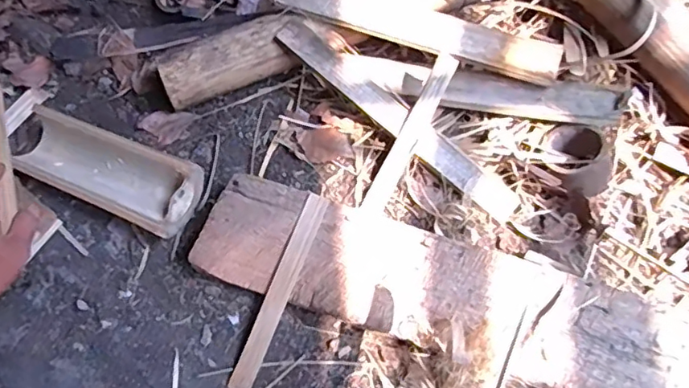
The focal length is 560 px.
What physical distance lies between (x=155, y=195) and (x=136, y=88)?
0.541ft

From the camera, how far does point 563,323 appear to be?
572 millimetres

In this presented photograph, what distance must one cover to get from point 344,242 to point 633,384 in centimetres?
32.5

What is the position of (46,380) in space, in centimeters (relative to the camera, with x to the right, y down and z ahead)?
(-32.9, 20.6, 62.5)

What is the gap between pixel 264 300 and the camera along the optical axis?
61.9cm

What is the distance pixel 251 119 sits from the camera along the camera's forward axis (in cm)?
71.5

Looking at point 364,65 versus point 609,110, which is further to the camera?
point 364,65

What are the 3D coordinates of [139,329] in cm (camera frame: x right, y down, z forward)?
(-23.2, 15.4, 64.1)

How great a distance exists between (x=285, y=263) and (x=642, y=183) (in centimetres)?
43.8

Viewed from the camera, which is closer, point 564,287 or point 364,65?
point 564,287

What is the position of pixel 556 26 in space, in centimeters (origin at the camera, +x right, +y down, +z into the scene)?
(27.6, -21.8, 72.7)

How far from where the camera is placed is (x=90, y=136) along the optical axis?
674 mm

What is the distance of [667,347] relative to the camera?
56.1 centimetres

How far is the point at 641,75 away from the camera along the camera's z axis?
68.2 centimetres

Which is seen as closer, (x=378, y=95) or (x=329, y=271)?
(x=329, y=271)

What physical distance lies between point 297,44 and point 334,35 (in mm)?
59

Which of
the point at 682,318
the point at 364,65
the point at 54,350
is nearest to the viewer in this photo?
the point at 682,318

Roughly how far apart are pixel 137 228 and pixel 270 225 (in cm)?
17.5

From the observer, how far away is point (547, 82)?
66.8 cm

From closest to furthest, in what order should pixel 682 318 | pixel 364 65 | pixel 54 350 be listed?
pixel 682 318 < pixel 54 350 < pixel 364 65

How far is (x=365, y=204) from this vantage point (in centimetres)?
66.6

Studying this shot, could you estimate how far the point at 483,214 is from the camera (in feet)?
2.16

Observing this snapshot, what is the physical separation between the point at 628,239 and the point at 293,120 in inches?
16.84
